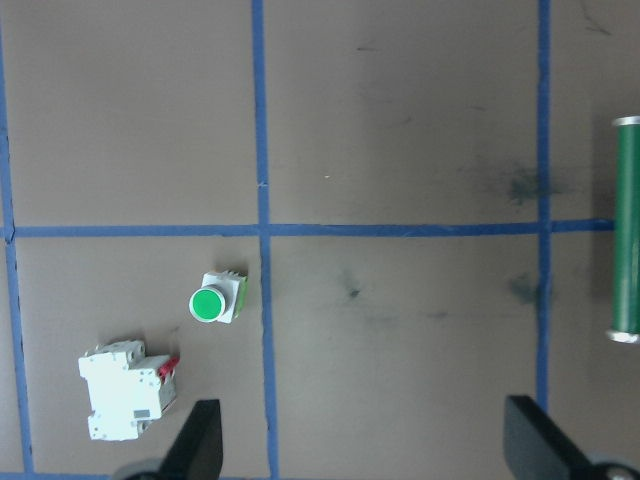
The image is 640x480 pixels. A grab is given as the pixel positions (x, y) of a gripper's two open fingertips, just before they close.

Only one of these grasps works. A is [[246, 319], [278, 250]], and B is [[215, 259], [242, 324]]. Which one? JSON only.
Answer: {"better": "B", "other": "finger_hits_object"}

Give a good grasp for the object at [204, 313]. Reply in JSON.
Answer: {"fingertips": [[191, 285], [254, 301]]}

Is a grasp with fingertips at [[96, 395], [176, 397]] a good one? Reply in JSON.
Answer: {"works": true}

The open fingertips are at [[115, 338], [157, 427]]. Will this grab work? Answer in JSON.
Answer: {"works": true}

